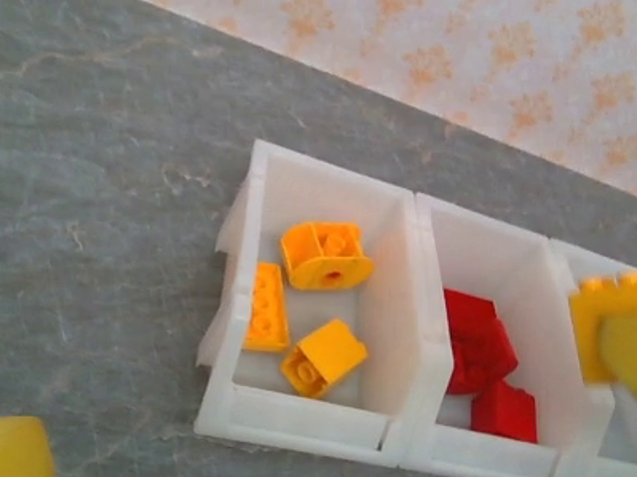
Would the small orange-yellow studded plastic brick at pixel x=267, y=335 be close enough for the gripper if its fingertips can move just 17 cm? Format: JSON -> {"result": false}
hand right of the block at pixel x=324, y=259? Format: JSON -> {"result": true}
